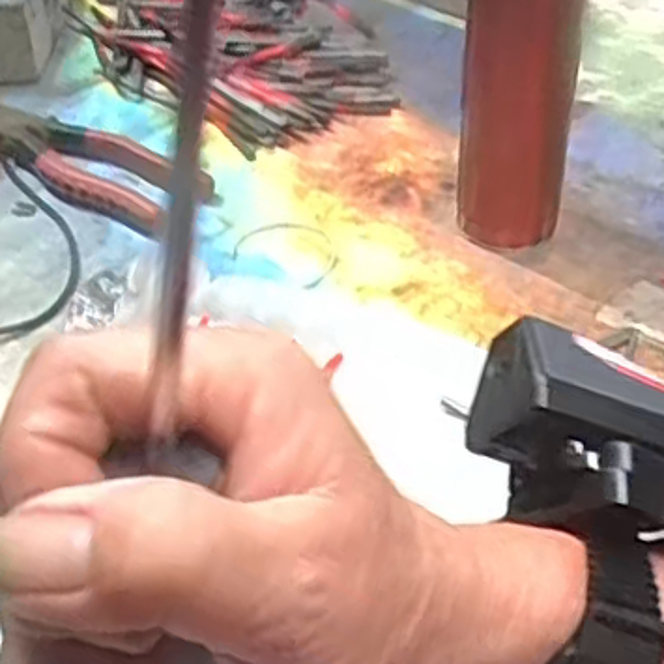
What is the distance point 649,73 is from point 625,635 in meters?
0.61

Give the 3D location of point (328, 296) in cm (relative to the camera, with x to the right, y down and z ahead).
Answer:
(-0.2, -1.9, 56.1)

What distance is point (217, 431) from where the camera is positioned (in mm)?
189

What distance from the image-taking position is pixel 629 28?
0.81 m

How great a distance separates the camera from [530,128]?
557 mm

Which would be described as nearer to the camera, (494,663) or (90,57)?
(494,663)

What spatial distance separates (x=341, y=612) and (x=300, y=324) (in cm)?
35.8

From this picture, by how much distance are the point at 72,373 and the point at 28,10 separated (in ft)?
2.06

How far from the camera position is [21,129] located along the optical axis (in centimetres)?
68.2

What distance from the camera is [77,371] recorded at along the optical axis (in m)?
0.18

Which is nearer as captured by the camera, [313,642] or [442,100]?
[313,642]

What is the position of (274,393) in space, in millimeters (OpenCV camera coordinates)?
(-10, 11, 192)

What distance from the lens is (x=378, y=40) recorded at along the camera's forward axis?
806mm

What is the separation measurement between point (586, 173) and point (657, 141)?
0.227 ft

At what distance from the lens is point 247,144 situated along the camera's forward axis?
679mm

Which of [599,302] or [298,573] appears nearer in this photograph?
[298,573]

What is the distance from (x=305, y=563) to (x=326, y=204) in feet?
1.53

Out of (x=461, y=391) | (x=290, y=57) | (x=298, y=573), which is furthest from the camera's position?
(x=290, y=57)

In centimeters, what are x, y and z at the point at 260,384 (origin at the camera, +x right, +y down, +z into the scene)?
(-1.3, 0.9, 19.2)

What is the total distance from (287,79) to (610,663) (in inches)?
22.15

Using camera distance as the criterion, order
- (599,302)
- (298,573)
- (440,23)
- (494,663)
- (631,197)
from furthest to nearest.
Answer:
(440,23) → (631,197) → (599,302) → (494,663) → (298,573)

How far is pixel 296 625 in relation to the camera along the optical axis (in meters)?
0.18

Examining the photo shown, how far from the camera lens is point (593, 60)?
30.33 inches
